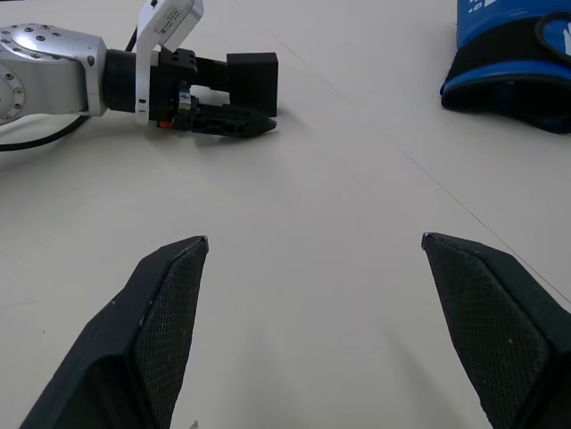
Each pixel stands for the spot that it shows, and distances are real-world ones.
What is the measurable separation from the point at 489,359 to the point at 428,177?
0.765ft

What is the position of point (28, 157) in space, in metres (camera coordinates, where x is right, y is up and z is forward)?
(-0.197, 0.044, 0.270)

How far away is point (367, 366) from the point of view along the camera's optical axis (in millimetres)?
171

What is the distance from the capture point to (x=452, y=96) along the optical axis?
0.357 metres

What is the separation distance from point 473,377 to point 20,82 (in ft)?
0.995

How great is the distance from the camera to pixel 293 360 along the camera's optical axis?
17.1 cm

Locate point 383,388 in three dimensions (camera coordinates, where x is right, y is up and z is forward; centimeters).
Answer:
(4.7, -8.0, 16.2)

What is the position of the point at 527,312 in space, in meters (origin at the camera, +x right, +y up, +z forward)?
(0.044, -0.017, 0.062)

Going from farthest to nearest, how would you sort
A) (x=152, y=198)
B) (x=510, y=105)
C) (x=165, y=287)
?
(x=510, y=105), (x=152, y=198), (x=165, y=287)

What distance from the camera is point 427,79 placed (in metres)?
0.404

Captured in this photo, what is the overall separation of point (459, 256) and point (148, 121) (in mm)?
290

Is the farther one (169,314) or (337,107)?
(337,107)

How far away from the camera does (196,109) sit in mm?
272

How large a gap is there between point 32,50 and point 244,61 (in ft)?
0.497

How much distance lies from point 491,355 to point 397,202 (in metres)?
0.199

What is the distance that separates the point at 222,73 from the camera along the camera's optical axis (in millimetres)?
307

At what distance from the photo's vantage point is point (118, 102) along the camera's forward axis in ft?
0.902

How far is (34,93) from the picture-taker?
248mm

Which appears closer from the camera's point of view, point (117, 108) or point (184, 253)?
point (184, 253)

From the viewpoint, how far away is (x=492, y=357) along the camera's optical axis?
2.77 inches

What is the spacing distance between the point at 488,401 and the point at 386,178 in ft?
0.730

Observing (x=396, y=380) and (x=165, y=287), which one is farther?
(x=396, y=380)

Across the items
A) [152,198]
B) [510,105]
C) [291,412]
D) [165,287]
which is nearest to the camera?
[165,287]
